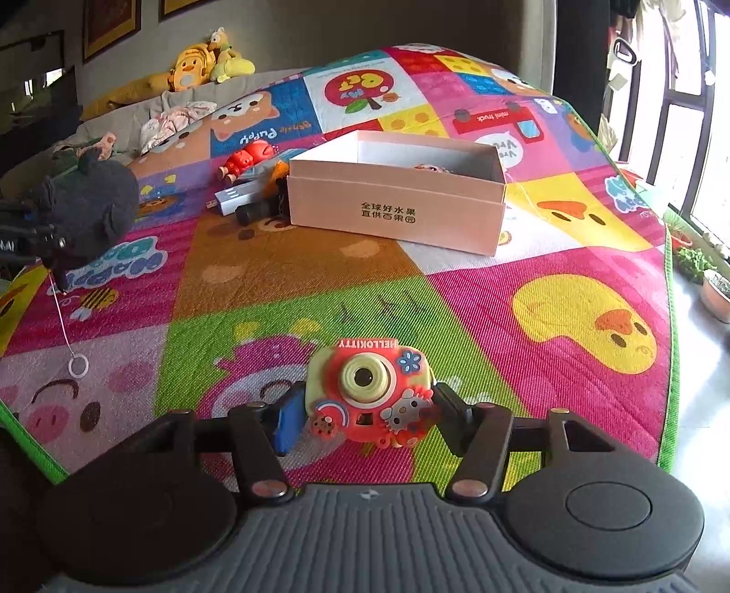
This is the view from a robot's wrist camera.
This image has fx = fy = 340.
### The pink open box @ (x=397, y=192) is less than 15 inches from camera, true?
yes

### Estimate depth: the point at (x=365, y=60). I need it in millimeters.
approximately 583 millimeters

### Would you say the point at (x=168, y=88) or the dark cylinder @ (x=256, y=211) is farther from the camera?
the point at (x=168, y=88)

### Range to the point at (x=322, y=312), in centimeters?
approximately 22.4 centimeters

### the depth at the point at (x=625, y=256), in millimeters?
approximately 311 millimeters

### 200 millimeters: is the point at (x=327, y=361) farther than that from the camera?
no

